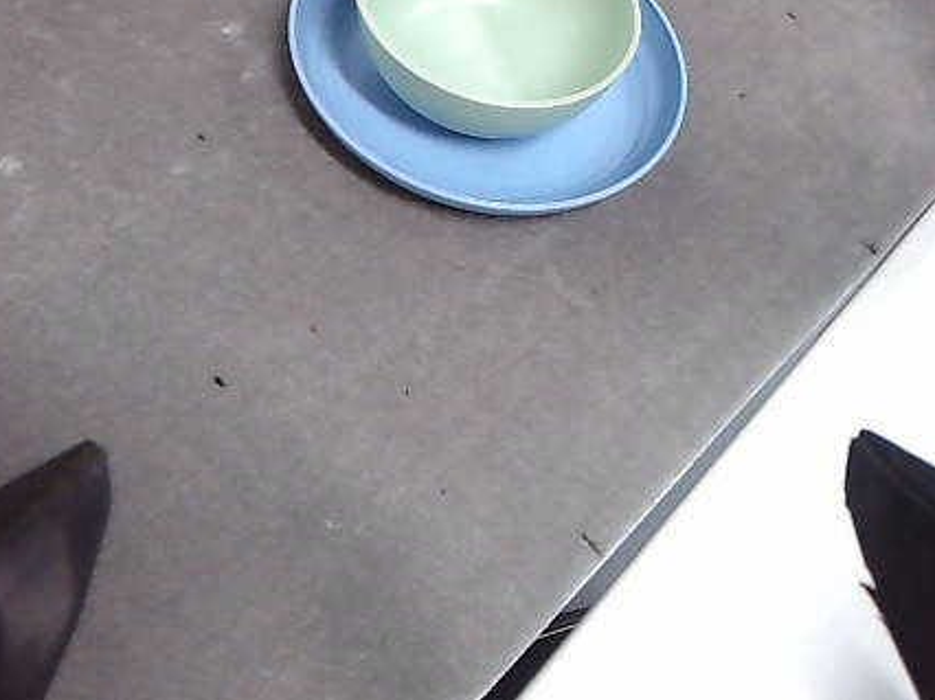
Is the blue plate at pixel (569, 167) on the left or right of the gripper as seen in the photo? right
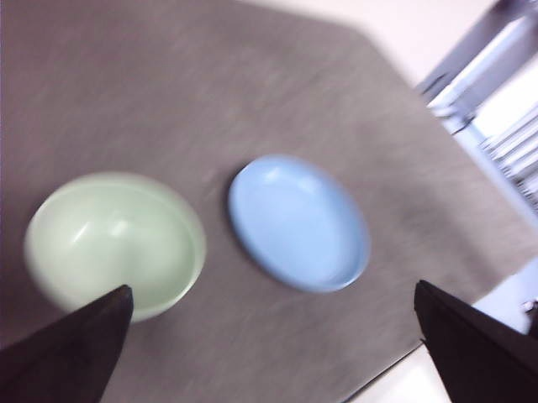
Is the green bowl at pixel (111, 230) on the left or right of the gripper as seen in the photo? left
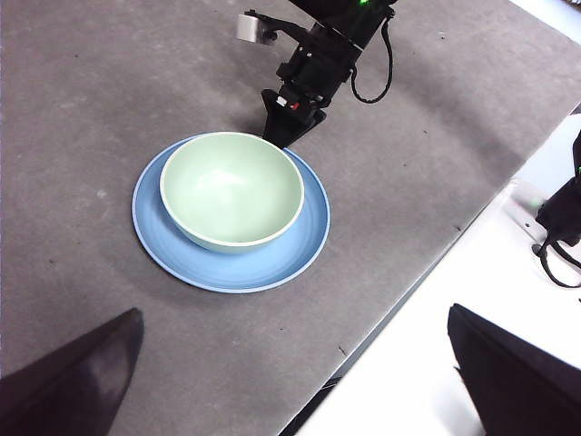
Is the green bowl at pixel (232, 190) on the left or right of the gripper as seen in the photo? left
